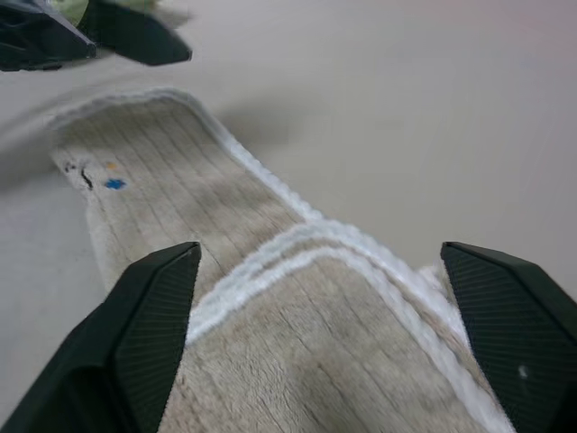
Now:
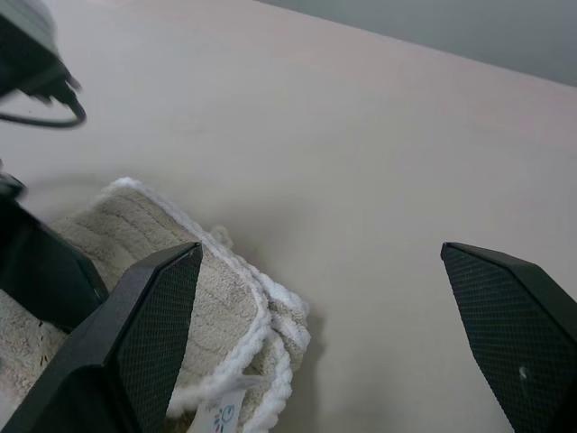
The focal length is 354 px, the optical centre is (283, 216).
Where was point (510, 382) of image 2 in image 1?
on the gripper
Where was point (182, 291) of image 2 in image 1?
on the gripper
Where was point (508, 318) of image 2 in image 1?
on the gripper
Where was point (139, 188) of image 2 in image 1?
moved
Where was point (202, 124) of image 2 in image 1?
[396, 117]
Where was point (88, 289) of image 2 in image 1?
moved
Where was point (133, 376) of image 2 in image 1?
on the gripper
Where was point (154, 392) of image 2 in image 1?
on the gripper
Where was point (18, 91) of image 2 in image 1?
moved
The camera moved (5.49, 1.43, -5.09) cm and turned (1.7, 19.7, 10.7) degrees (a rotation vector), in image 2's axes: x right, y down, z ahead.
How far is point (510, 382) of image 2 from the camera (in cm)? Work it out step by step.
In image 1: it moves with the camera, so can't triangulate
Estimated depth ≈ 7.2 cm
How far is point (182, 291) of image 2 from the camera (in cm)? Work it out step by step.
In image 1: it moves with the camera, so can't triangulate
Estimated depth ≈ 8.7 cm
